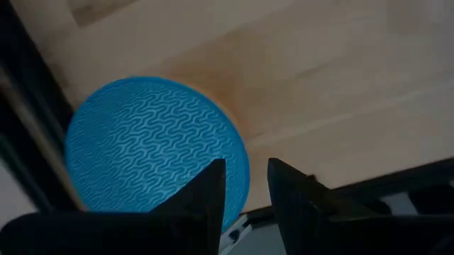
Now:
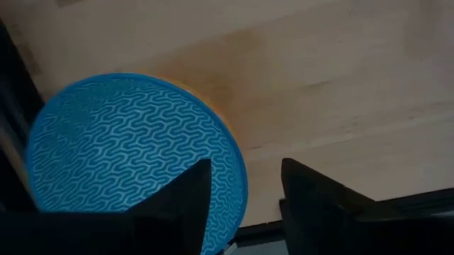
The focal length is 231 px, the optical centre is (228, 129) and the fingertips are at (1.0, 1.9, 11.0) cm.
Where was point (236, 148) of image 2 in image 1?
[238, 136]
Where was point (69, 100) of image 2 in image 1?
[93, 105]
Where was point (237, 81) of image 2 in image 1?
[238, 75]
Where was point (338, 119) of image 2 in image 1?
[333, 101]
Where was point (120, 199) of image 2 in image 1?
[143, 189]
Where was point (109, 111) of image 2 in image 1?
[128, 112]
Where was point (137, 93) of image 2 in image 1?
[150, 94]
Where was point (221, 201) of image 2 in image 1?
[230, 184]
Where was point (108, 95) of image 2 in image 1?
[126, 99]
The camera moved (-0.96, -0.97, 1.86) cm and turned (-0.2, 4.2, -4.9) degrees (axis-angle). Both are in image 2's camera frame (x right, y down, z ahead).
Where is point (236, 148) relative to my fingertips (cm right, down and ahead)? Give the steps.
In image 1: (238, 136)
Lens distortion: small
Without the rotation = (238, 136) rotated by (0.2, -4.2, 4.9) degrees = (220, 135)
Parallax in x = 220 - 236 = -16 px
Pixels from centre = 220 - 228 = -8 px
Depth = (focal length * move right - pixels from centre * move ahead) / parallax = (231 * (-0.96) - (-8) * 1.86) / (-16) = (-221.76 - (-14.88)) / (-16) = -206.88 / (-16) = 12.9 cm
Right of the camera = (x - centre x) * depth / focal length = (236 - 228) * 12.9 / 231 = 0.4 cm
Down from the camera = (y - centre y) * depth / focal length = (148 - 129) * 12.9 / 231 = 1.1 cm
From the fingertips = (right, down, depth) - fingertips = (0.4, 1.1, 12.9) - (1.0, 1.9, 11.0) = (-0.6, -0.8, 1.9) cm
Would the fingertips close on that exact spot? no
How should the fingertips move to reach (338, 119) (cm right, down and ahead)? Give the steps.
In image 1: (333, 101)
Lens distortion: small
Without the rotation = (333, 101) rotated by (0.2, -4.2, 4.9) degrees = (315, 109)
Parallax in x = 315 - 338 = -23 px
Pixels from centre = 315 - 228 = 87 px
Depth = (focal length * move right - pixels from centre * move ahead) / parallax = (231 * (-0.96) - 87 * 1.86) / (-23) = (-221.76 - 161.82) / (-23) = -383.58 / (-23) = 16.7 cm
Right of the camera = (x - centre x) * depth / focal length = (338 - 228) * 16.7 / 231 = 8.0 cm
Down from the camera = (y - centre y) * depth / focal length = (119 - 129) * 16.7 / 231 = -0.7 cm
From the fingertips = (right, down, depth) - fingertips = (8.0, -0.7, 16.7) - (1.0, 1.9, 11.0) = (7.0, -2.6, 5.7) cm
Would the fingertips close on that exact spot? no
